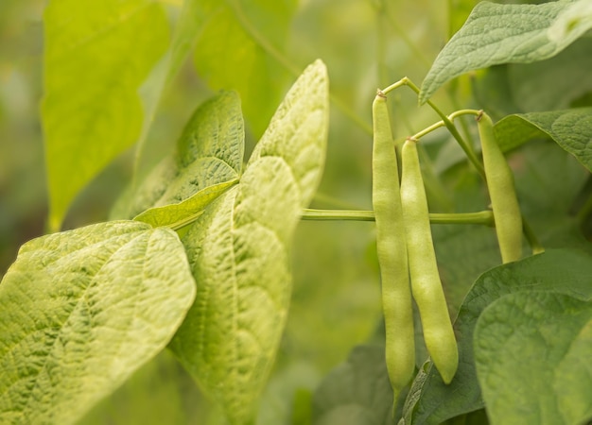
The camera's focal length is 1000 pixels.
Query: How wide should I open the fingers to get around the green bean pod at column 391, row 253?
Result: Side to side, the width of the green bean pod at column 391, row 253 is about 1.0 centimeters.
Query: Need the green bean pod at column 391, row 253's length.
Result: The actual length of the green bean pod at column 391, row 253 is close to 10.8 centimeters.
